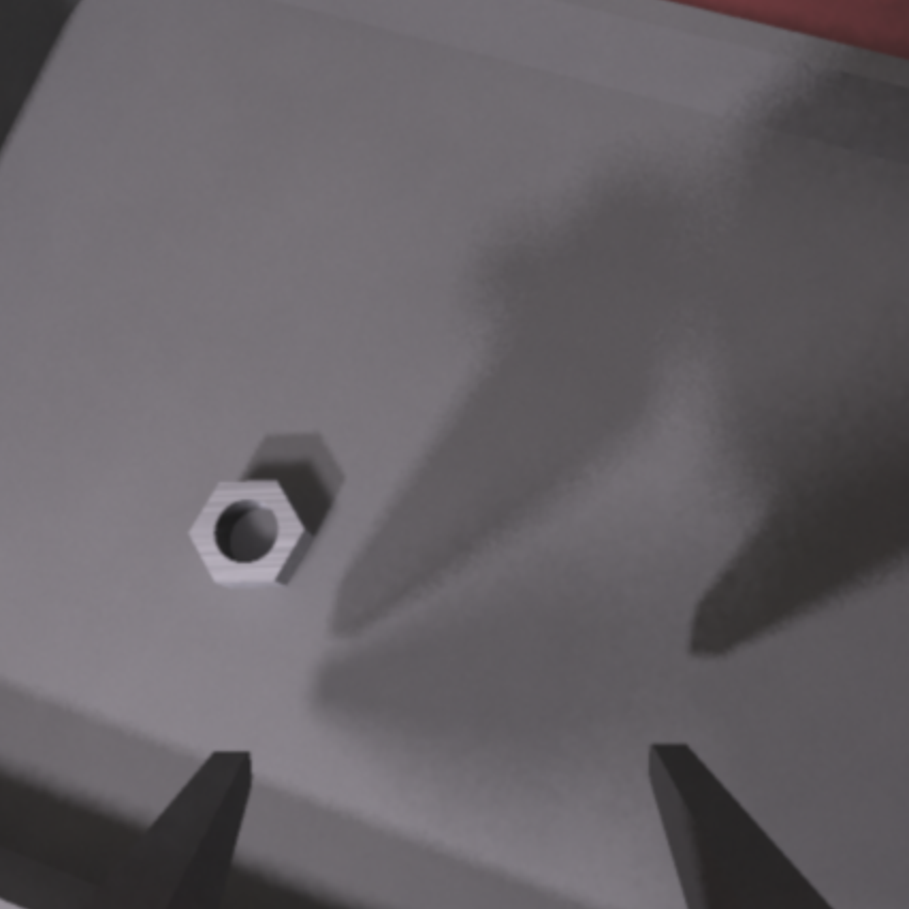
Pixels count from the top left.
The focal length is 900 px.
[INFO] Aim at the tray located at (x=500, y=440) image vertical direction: Up.
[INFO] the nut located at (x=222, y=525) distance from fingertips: 2 inches.
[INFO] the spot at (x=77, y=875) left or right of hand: Left.
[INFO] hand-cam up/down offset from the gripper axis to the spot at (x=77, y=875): 1 inch down.
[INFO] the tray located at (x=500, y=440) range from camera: 6 inches.
